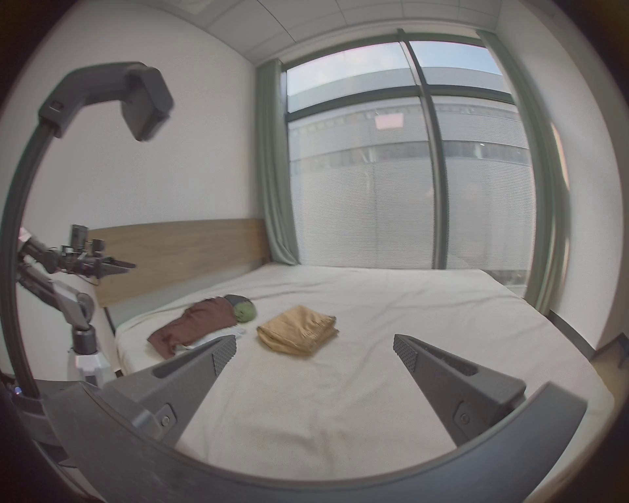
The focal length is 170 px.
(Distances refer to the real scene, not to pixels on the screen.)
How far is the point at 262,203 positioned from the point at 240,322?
4.069 ft

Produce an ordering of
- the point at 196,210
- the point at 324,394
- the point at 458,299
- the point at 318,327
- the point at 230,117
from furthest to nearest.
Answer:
the point at 230,117 > the point at 196,210 > the point at 458,299 > the point at 318,327 > the point at 324,394

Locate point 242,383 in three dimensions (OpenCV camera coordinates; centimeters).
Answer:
(-19.0, 35.2, 36.4)

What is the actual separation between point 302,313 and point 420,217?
1.28 m

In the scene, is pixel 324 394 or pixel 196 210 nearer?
pixel 324 394

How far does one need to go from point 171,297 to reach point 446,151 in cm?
227.9

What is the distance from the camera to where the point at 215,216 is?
1.22 m

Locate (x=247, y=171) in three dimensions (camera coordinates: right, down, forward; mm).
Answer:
(-657, -804, 1519)

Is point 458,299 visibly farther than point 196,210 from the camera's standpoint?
No

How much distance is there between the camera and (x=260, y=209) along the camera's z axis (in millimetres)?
1664

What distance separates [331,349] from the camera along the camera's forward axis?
0.49 meters

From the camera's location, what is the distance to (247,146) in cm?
149.3

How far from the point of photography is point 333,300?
856 mm

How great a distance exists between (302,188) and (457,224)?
145.2 centimetres

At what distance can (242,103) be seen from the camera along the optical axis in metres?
1.34

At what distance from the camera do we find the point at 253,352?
0.49m

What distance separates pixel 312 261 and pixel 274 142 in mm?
1265

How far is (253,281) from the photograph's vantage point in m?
1.17

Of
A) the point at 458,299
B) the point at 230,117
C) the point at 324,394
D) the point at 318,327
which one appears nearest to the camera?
the point at 324,394

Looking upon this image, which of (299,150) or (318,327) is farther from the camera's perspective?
(299,150)

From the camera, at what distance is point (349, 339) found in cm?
53.7

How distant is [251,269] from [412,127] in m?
1.99

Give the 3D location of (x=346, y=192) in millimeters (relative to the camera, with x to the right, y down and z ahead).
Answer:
(307, -556, 1510)
